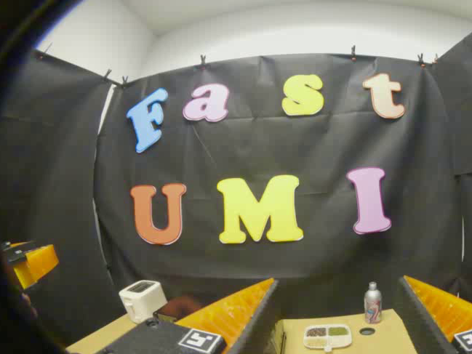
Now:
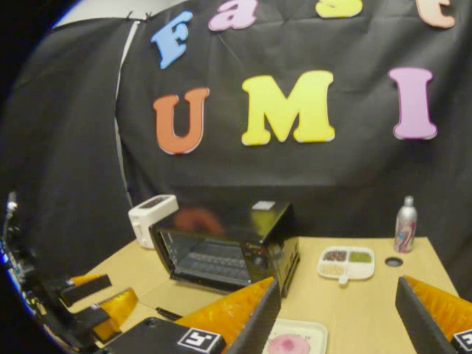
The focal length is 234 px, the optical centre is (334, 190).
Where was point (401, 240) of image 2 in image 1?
[371, 315]
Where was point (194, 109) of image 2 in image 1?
[172, 203]
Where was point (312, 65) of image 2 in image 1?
[280, 168]
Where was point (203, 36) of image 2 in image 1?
[178, 124]
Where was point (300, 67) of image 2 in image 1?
[269, 171]
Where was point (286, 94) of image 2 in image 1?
[258, 198]
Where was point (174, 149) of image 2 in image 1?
[154, 240]
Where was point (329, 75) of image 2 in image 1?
[295, 180]
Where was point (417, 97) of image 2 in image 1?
[372, 195]
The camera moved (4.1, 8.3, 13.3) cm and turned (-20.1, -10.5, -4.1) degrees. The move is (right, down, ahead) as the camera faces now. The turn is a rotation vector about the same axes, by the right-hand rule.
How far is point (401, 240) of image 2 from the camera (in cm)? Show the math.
Match in image 1: (371, 315)
Lens distortion: too large to triangulate
Depth by eye ≈ 68.8 cm
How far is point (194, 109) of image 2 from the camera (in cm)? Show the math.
Match in image 1: (172, 203)
Lens distortion: too large to triangulate
Depth by eye ≈ 75.1 cm
